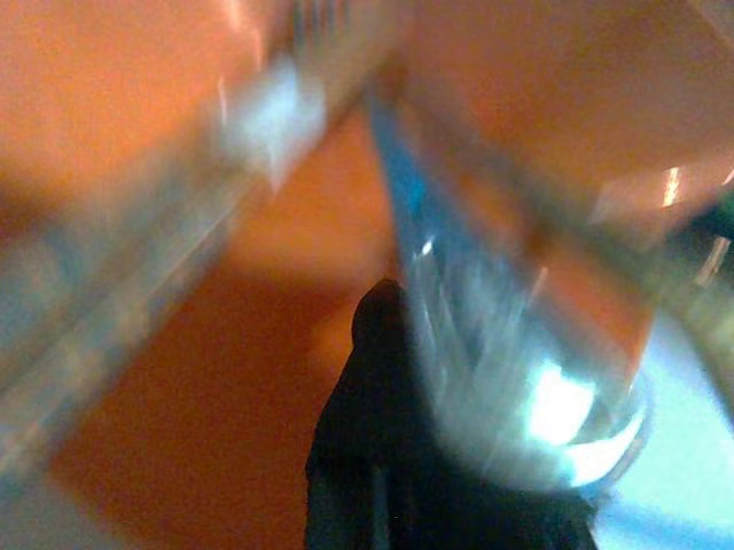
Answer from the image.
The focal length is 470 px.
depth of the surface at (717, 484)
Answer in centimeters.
Roughly 12.3 cm.
